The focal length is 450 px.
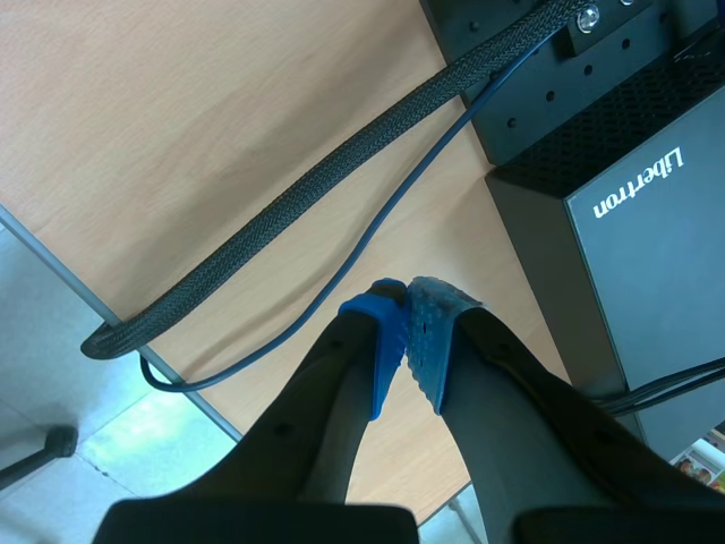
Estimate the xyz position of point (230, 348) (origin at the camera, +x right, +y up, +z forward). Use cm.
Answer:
(-8.5, -4.2, 27.9)

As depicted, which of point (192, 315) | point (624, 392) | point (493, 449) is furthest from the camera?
point (624, 392)

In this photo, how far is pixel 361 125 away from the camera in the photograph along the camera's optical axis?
0.838 ft

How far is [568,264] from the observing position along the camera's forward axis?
256mm

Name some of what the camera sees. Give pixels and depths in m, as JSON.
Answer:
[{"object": "black box", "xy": [647, 226], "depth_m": 0.243}]

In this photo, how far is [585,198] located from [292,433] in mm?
208

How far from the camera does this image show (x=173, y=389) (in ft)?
0.899

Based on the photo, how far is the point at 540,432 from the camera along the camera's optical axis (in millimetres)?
71

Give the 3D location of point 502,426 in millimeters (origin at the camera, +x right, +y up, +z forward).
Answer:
(26, -27, 83)

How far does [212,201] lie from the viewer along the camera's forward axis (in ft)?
0.804

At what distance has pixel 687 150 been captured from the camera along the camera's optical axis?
0.232 m

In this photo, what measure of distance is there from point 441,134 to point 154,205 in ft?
0.556

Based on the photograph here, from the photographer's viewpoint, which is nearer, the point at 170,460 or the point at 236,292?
the point at 236,292

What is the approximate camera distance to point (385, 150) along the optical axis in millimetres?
264

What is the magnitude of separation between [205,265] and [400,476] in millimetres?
242

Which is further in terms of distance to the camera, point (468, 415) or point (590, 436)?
point (468, 415)

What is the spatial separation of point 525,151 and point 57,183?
0.265 metres

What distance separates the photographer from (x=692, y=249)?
25.9cm
